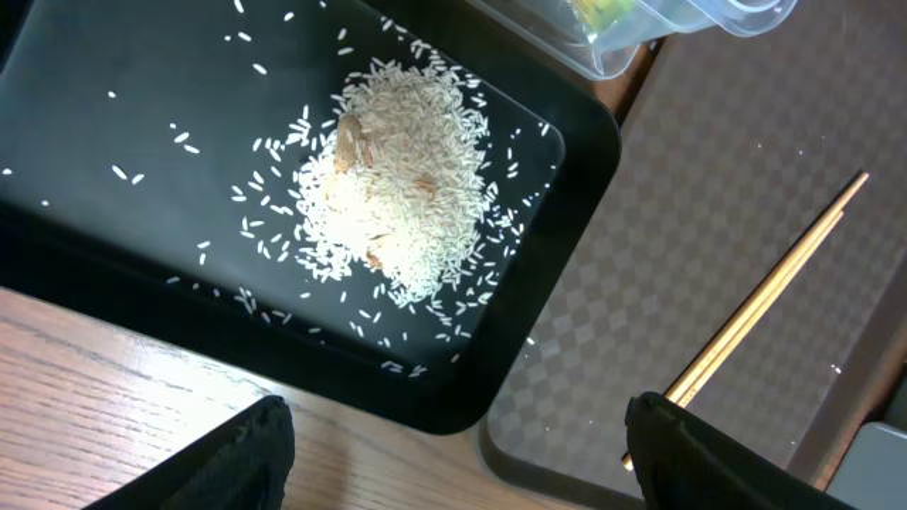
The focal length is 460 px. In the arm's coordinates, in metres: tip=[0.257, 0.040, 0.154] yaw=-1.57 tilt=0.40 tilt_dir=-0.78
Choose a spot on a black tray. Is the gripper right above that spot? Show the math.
Black tray: at (95, 247)
Going straight down, the gripper lands at: (369, 266)
Gap right in the picture ≈ -0.126 m
Gap up in the picture ≈ 0.014 m
Picture right, in the arm's axes = (cos(yaw), sin(yaw)) = (cos(-1.57), sin(-1.57)) = (0.001, -1.000)
Picture up, in the arm's axes = (-sin(yaw), cos(yaw)) = (1.000, 0.001)
Move = gap right × picture right + gap up × picture up = -0.126 × (0.001, -1.000) + 0.014 × (1.000, 0.001) = (0.014, 0.126) m
New position = tip + move = (0.257, 0.040) + (0.014, 0.126) = (0.271, 0.166) m
Distance to move = √(0.014² + 0.126²) = 0.127 m
Lined up (within 0.02 m)? 0.127 ≥ 0.02, so no
